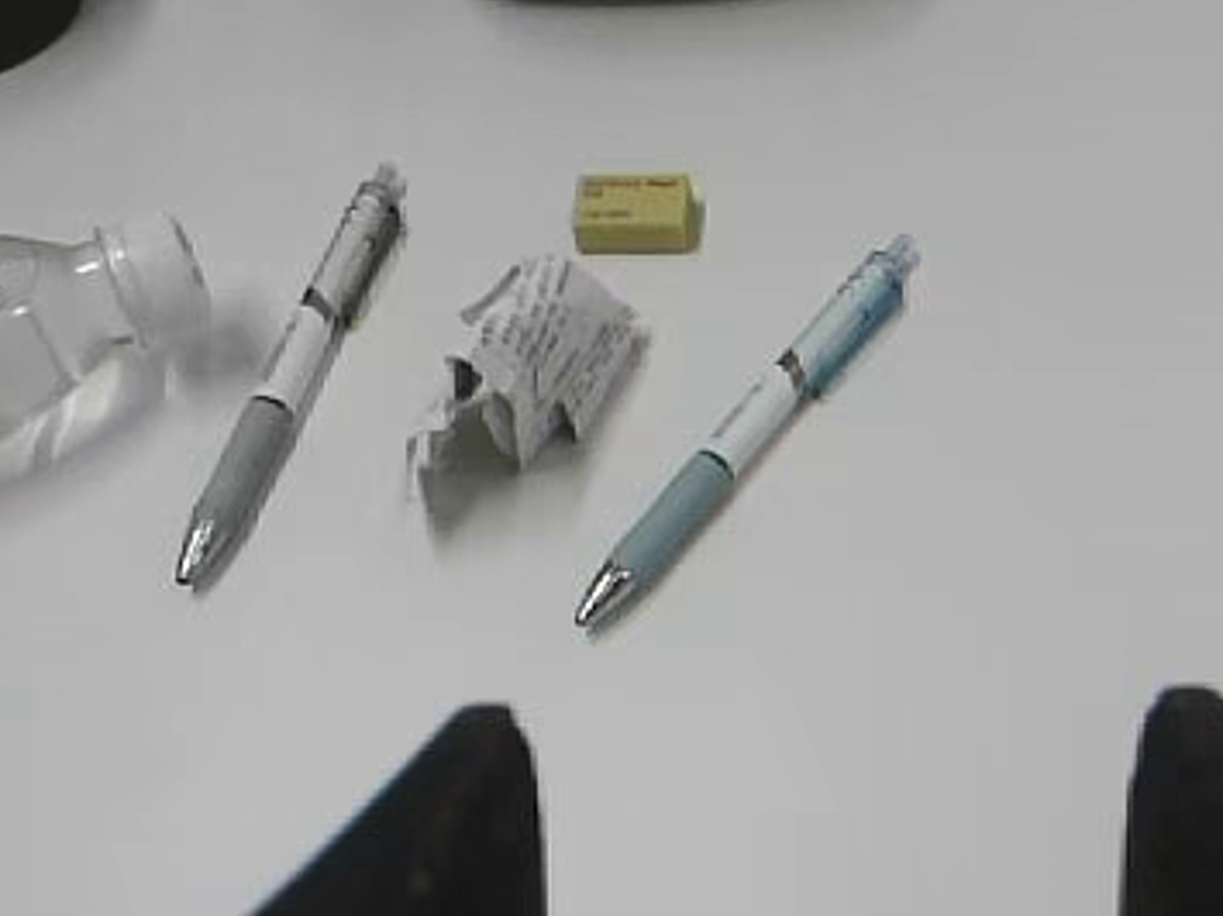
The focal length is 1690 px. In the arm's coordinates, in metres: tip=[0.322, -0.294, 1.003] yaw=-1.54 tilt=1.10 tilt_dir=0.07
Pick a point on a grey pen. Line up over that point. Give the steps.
Grey pen: at (253, 452)
Spot straight below the gripper: below the picture
Gap right in the picture ~ -0.158 m
Gap up in the picture ~ 0.215 m
Picture right, in the arm's axes = (cos(yaw), sin(yaw)) = (cos(-1.54), sin(-1.54)) = (0.031, -1.000)
Picture up, in the arm's axes = (-sin(yaw), cos(yaw)) = (1.000, 0.031)
Move = gap right * picture right + gap up * picture up = -0.158 * (0.031, -1.000) + 0.215 * (1.000, 0.031) = (0.210, 0.165) m
Target = tip + move = (0.322, -0.294) + (0.210, 0.165) = (0.532, -0.129) m
Length of the move = sqrt(0.210**2 + 0.165**2) = 0.267 m
Already lined up (within 0.02 m)? 0.267 >= 0.02, so no
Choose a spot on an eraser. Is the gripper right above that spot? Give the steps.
Eraser: at (621, 211)
Spot straight below the gripper: below the picture
Gap right in the picture ~ -0.071 m
Gap up in the picture ~ 0.294 m
Picture right, in the arm's axes = (cos(yaw), sin(yaw)) = (cos(-1.54), sin(-1.54)) = (0.031, -1.000)
Picture up, in the arm's axes = (-sin(yaw), cos(yaw)) = (1.000, 0.031)
Move = gap right * picture right + gap up * picture up = -0.071 * (0.031, -1.000) + 0.294 * (1.000, 0.031) = (0.292, 0.080) m
Target = tip + move = (0.322, -0.294) + (0.292, 0.080) = (0.614, -0.214) m
Length of the move = sqrt(0.292**2 + 0.080**2) = 0.303 m
Lined up (within 0.02 m)? 0.303 >= 0.02, so no
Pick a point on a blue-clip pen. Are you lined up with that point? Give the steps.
Blue-clip pen: at (866, 297)
Spot straight below the gripper: below the picture
Gap right in the picture ~ -0.004 m
Gap up in the picture ~ 0.258 m
Picture right, in the arm's axes = (cos(yaw), sin(yaw)) = (cos(-1.54), sin(-1.54)) = (0.031, -1.000)
Picture up, in the arm's axes = (-sin(yaw), cos(yaw)) = (1.000, 0.031)
Move = gap right * picture right + gap up * picture up = -0.004 * (0.031, -1.000) + 0.258 * (1.000, 0.031) = (0.258, 0.012) m
Target = tip + move = (0.322, -0.294) + (0.258, 0.012) = (0.580, -0.282) m
Length of the move = sqrt(0.258**2 + 0.012**2) = 0.258 m
Lined up (within 0.02 m)? 0.258 >= 0.02, so no
